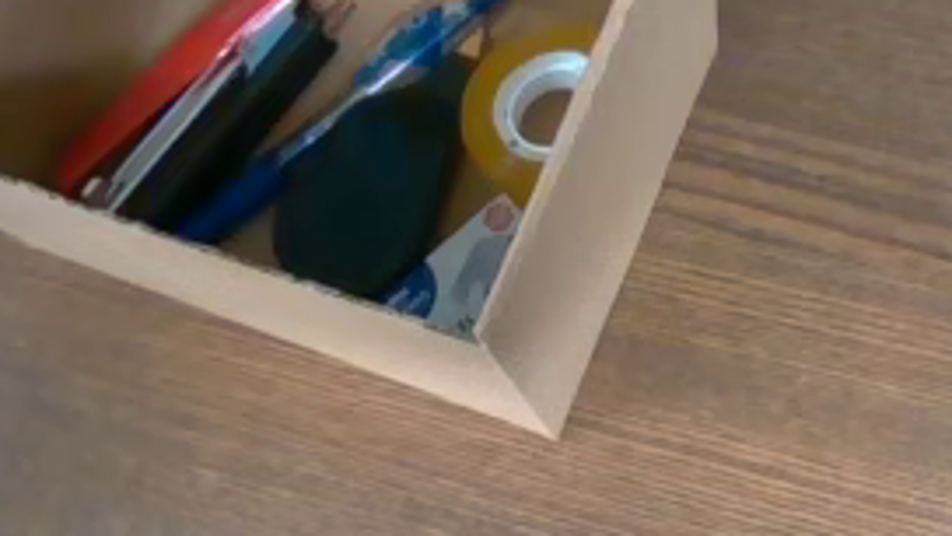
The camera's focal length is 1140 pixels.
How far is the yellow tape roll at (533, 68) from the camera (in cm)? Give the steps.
Actual span ≈ 4.7 cm
Opposite edges: (486, 171), (545, 33)
Span in the image = √((545 - 486)² + (171 - 33)²) = 150 px
Distance from the camera = focal length × actual span / span in the image = 1140 × 4.7 / 150 = 35.7 cm
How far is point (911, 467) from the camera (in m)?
0.32
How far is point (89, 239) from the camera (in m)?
0.30
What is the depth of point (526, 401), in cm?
28.6
